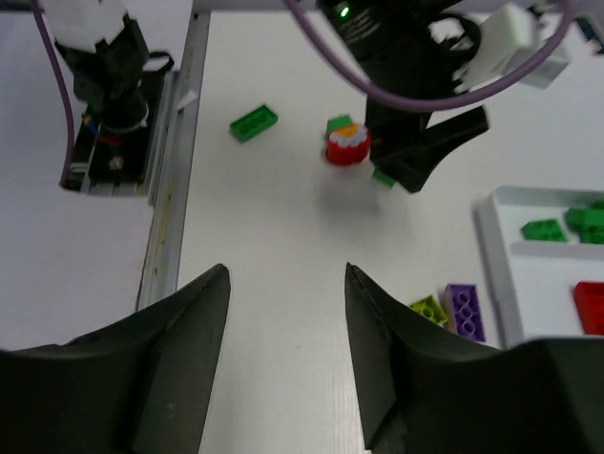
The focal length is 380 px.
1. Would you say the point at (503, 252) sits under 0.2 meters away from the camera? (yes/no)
No
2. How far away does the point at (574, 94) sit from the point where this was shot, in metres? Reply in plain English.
About 0.593 meters.
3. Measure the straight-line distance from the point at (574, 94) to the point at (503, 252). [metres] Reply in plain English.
About 0.367 meters, straight-line.
